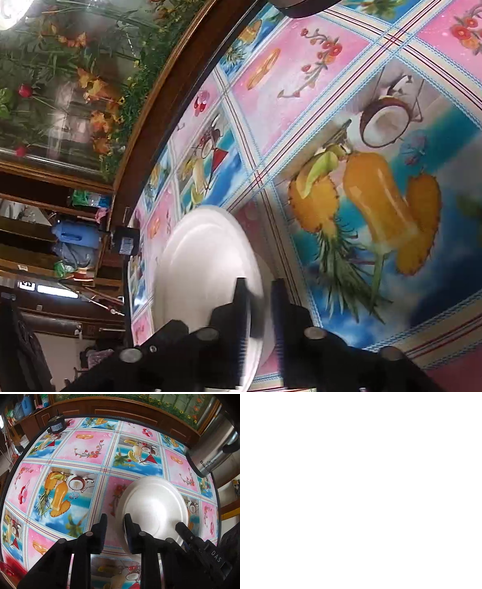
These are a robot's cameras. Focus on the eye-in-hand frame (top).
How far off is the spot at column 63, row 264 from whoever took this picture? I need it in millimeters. The camera is 1576 millimeters from the spot at column 63, row 264.
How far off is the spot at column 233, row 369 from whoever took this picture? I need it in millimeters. The camera is 65 millimeters from the spot at column 233, row 369.
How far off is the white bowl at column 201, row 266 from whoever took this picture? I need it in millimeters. The camera is 175 millimeters from the white bowl at column 201, row 266.
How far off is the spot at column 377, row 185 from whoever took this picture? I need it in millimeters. The camera is 111 millimeters from the spot at column 377, row 185.
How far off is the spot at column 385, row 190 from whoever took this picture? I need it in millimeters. The camera is 106 millimeters from the spot at column 385, row 190.
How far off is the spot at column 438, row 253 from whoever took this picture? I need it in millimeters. The camera is 78 millimeters from the spot at column 438, row 253.
